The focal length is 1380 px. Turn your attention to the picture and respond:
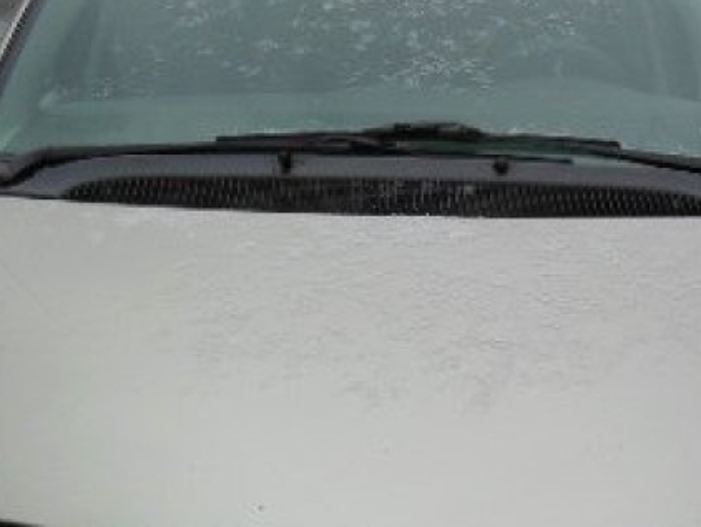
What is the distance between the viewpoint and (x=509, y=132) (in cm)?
290

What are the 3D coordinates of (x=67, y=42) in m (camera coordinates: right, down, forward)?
(-0.63, -0.49, 3.15)

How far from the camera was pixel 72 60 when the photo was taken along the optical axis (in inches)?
122

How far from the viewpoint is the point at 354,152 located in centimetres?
281

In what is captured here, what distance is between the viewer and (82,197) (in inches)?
105

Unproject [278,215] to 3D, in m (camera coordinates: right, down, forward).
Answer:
(-0.13, -0.09, 2.57)

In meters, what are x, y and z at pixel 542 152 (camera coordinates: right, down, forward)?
(0.40, -0.23, 2.84)

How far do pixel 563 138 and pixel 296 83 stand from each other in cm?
59

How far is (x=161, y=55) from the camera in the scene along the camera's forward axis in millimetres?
3111

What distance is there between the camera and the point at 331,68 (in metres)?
3.04

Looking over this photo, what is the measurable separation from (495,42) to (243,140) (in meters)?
0.68

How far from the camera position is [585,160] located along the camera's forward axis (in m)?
2.82

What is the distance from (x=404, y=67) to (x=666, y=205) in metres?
0.70

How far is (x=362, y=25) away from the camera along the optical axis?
3.16m

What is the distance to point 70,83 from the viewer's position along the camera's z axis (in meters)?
3.06
